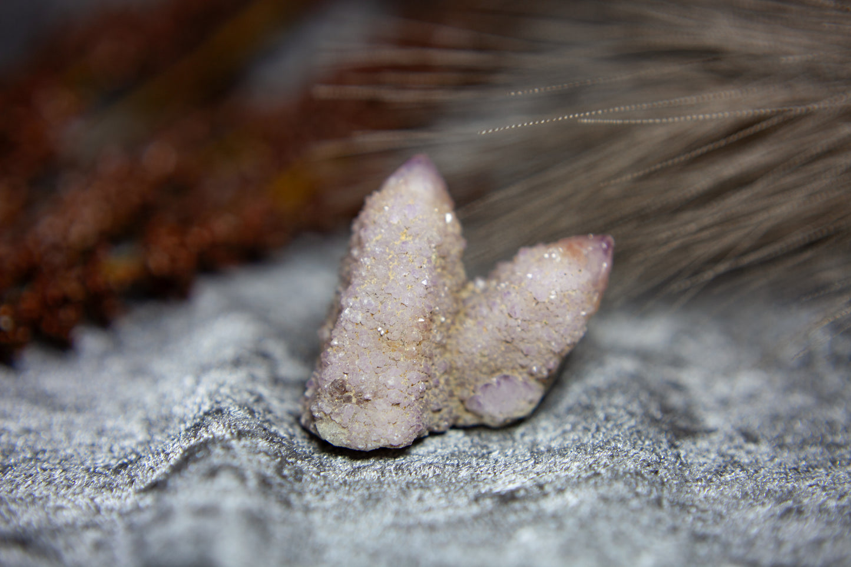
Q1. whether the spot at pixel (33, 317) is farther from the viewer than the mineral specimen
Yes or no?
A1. yes

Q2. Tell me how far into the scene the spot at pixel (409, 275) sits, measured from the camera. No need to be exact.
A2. Looks like 3 in.

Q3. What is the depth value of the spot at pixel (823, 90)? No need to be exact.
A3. Depth: 4 in.

